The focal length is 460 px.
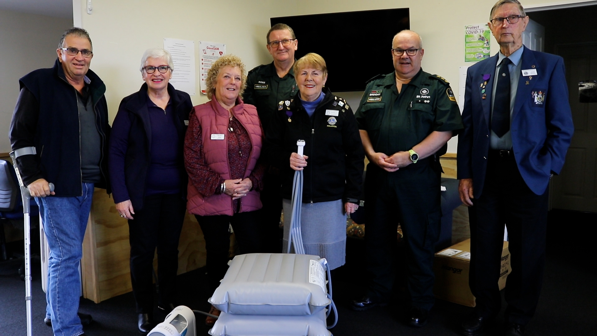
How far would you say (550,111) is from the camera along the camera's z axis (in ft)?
7.66

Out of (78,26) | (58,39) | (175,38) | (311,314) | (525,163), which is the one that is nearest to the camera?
(311,314)

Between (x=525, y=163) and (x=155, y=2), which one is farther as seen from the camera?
(x=155, y=2)

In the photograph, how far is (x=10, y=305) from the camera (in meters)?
3.17

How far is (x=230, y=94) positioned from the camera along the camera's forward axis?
8.52 ft

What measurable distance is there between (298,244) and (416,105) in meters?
1.05

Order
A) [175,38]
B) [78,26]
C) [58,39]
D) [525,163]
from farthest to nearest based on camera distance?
[58,39], [175,38], [78,26], [525,163]

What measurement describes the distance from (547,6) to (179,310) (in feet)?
11.3

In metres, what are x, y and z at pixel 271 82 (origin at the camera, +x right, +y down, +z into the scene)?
(-0.19, -0.60, 3.20)

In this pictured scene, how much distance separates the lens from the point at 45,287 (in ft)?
9.78

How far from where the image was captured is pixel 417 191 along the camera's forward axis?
2.68 m

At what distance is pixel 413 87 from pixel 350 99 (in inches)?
77.5

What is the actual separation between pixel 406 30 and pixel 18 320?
118 inches

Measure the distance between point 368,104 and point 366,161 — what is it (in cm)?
155

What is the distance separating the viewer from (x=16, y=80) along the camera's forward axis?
535cm

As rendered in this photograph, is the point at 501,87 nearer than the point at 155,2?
Yes

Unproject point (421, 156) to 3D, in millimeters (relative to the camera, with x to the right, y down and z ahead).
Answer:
(699, -63, 2619)

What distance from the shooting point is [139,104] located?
2.56 metres

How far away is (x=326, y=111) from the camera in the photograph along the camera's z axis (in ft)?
8.16

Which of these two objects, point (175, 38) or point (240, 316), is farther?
point (175, 38)

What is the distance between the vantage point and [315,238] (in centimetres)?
247

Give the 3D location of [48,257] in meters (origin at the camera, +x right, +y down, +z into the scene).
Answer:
(-1.56, 0.56, 2.87)

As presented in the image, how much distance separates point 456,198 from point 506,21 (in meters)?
1.51
